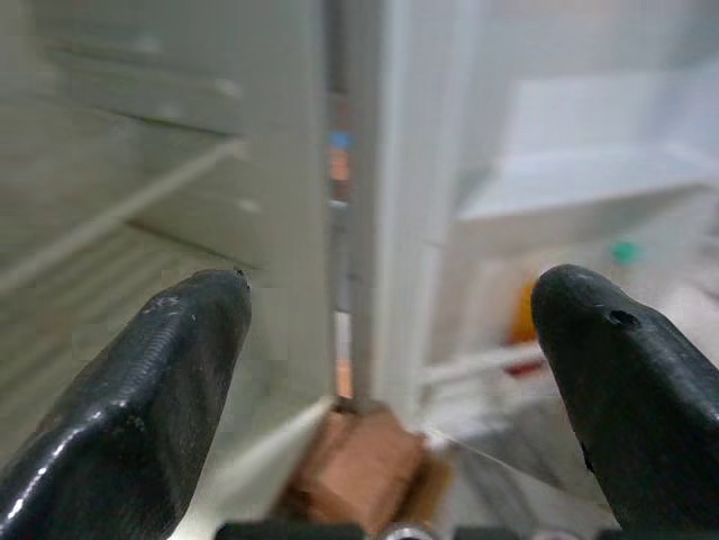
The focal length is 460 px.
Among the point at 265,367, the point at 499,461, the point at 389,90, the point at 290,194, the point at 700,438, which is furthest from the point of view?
the point at 499,461

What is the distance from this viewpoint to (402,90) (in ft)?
1.177

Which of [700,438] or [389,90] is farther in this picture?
[389,90]

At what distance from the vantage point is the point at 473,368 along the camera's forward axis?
55.7cm

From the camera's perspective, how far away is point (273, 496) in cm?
58.1

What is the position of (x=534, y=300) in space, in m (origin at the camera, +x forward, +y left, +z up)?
(0.105, -0.040, -0.007)

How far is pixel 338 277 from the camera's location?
1.709 feet

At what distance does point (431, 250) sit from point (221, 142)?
0.234m

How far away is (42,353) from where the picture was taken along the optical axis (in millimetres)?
434

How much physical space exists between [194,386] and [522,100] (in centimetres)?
42.3

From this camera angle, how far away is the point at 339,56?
0.368 metres

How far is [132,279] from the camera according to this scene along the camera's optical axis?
0.518 meters

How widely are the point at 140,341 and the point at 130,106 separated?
1.625ft

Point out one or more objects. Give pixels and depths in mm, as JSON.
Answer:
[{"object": "blurred green cap", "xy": [622, 250], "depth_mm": 569}]

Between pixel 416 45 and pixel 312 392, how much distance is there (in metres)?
0.502

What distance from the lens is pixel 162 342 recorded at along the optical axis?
0.217ft

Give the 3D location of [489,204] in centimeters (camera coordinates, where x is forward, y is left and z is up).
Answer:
(42.7, -12.0, 6.0)
